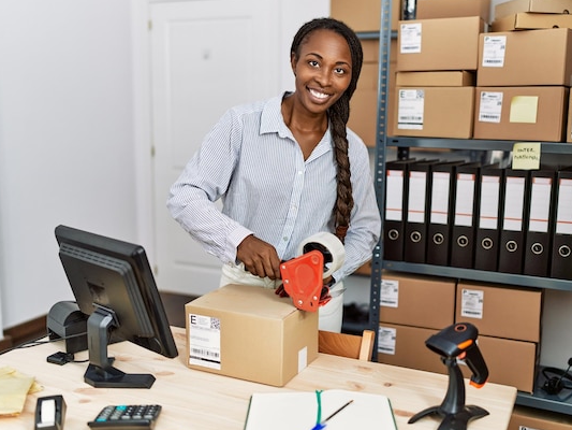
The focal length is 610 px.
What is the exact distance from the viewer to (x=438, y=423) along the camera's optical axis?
1167mm

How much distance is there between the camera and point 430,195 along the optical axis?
7.40 feet

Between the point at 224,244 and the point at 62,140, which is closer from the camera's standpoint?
the point at 224,244

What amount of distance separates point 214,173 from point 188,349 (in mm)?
482

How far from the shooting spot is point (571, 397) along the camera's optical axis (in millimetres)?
2196

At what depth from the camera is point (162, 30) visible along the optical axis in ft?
13.4

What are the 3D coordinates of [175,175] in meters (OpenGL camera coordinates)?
(-0.76, 0.27, -4.21)

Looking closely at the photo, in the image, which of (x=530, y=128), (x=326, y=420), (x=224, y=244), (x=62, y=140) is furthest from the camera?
(x=62, y=140)

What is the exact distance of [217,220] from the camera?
1526mm

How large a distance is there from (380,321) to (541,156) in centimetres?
95

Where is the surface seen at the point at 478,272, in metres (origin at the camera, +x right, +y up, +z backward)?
(0.71, -0.21, -2.22)

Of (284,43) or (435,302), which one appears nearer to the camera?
(435,302)

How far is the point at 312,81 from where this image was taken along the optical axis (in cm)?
156

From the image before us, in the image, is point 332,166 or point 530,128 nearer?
point 332,166

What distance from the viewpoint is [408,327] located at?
2.34m

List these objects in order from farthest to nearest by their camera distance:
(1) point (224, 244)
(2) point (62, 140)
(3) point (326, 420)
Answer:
(2) point (62, 140)
(1) point (224, 244)
(3) point (326, 420)

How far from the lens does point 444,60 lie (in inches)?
85.7

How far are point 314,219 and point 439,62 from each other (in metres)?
0.88

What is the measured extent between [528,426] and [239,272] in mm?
1265

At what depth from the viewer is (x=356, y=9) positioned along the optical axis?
2843 mm

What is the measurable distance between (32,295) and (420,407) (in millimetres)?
2833

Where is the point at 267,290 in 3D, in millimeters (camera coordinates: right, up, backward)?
(-46, -190, -1532)

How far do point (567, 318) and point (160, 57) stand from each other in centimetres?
299
